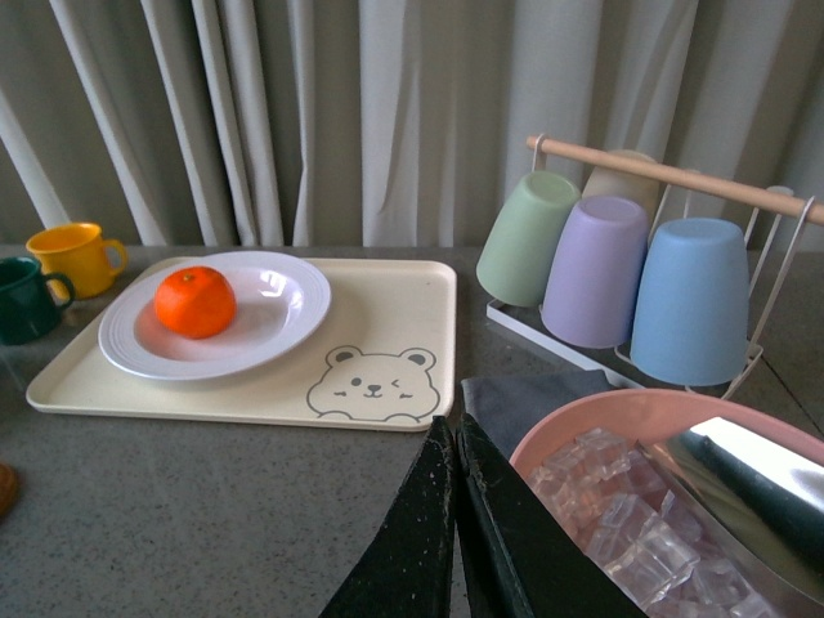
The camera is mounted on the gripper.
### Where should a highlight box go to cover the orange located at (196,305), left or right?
Left.

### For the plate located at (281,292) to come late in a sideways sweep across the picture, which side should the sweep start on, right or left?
Right.

